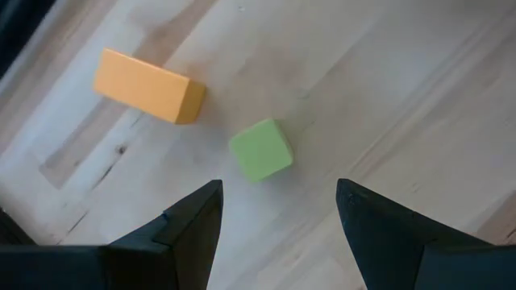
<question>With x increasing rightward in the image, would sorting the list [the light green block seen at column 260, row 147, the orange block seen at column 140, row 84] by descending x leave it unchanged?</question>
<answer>Yes</answer>
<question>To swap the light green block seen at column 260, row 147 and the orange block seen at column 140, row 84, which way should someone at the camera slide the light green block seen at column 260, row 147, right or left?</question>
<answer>Left</answer>
